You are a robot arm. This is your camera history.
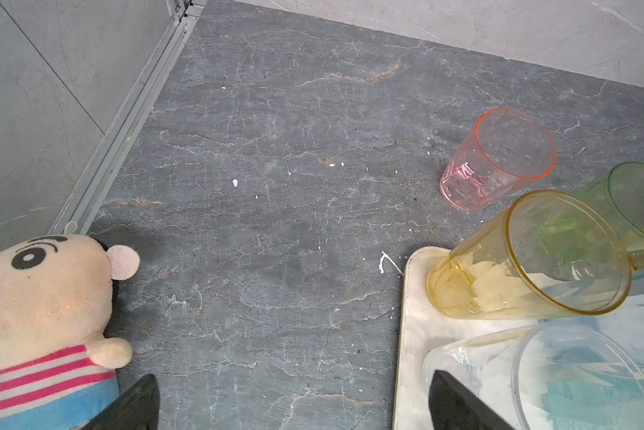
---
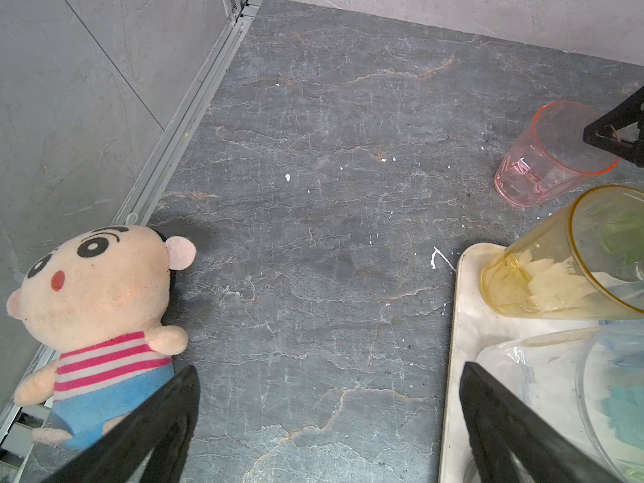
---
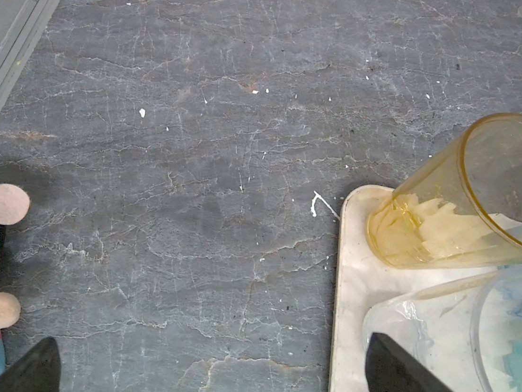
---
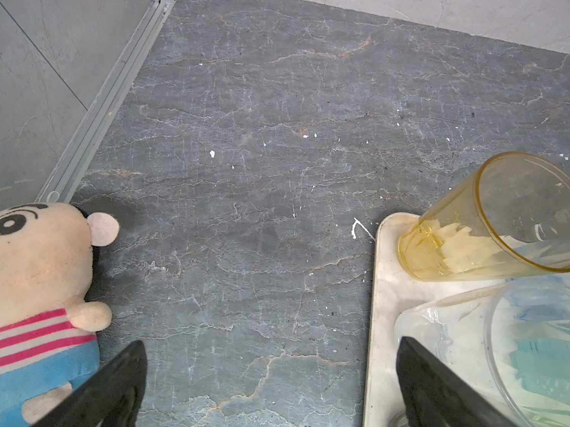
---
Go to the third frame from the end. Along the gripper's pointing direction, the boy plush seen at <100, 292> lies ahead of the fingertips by 110 mm.
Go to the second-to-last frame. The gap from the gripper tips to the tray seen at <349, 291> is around 231 mm.
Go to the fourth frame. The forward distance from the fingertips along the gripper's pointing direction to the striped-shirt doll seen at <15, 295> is 89 mm.
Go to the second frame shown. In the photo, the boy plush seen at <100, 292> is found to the left of the gripper.
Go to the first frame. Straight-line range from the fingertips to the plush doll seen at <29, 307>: 232 mm.
